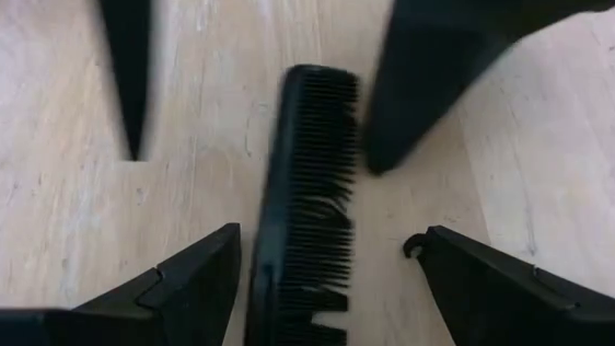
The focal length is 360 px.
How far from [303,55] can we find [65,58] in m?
0.076

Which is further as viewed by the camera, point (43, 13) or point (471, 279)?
point (43, 13)

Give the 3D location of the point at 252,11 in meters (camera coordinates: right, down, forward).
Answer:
(-0.019, -0.056, 0.122)

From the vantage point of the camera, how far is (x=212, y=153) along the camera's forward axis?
10.0 centimetres

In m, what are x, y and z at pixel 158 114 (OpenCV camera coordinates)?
(-0.044, -0.017, 0.103)

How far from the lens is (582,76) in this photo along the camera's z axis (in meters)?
0.122

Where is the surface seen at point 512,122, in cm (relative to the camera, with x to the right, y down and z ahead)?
(6.5, -1.6, 11.4)

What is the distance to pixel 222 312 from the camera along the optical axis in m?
0.086

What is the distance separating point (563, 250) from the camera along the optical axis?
0.328ft

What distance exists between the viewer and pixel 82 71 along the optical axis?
10.9 centimetres

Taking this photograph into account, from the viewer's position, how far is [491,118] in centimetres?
11.4

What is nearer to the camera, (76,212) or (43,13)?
(76,212)

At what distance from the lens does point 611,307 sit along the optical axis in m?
0.059

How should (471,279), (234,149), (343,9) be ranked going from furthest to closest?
(343,9)
(234,149)
(471,279)

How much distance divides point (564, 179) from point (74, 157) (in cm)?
14.3

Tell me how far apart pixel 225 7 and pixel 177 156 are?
0.058 meters

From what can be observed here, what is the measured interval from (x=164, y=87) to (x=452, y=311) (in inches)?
4.04

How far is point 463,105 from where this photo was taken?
0.115 metres

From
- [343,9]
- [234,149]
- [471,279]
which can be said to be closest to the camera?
[471,279]

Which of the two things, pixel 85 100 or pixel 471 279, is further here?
pixel 85 100

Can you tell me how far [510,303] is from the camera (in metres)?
0.068

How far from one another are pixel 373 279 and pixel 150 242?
0.195 ft

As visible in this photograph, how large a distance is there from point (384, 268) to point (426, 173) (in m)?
0.030
